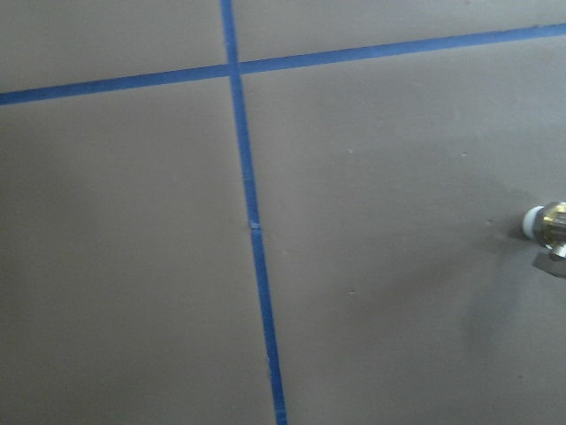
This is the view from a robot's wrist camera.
Is the gap between the camera and the point at column 144, row 119 smaller than 20 in? (yes/no) -> yes
Estimate how far from the lens the point at column 481, row 77 is. Roughly is fine. -> 14 in
How far off is the point at column 167, row 96 from whoever took this picture? Roughly is fine. -> 14 in
I'd like the distance from the camera to the point at column 417, row 69. Roughly is fine. -> 14 in
Determine the distance from the point at column 417, row 69 to the point at column 172, row 81. Roughly is fine. -> 8 in
I want to know how far the point at column 418, row 257 is from the camera. Roughly is fine. -> 14 in
